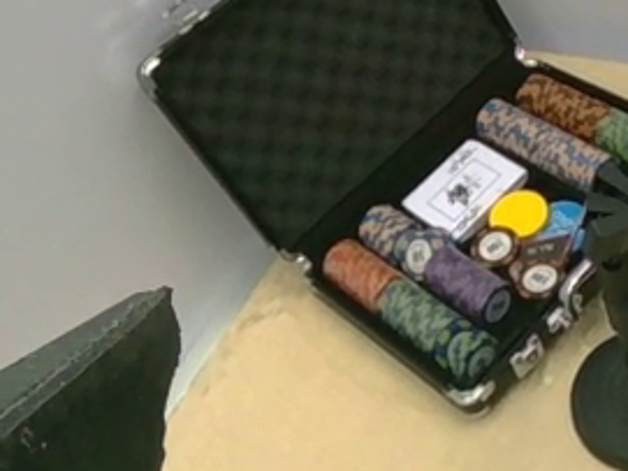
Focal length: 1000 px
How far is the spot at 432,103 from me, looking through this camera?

Roughly 89.3 cm

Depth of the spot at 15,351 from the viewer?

Roughly 78.3 cm

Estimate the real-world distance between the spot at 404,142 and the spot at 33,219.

Roughly 31.3 cm

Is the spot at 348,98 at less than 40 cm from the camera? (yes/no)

No

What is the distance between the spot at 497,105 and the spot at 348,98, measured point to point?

Roughly 13.6 cm

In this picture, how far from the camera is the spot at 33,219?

Roughly 77.1 cm

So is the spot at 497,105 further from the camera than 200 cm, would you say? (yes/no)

No

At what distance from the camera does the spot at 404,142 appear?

Roughly 88.6 cm

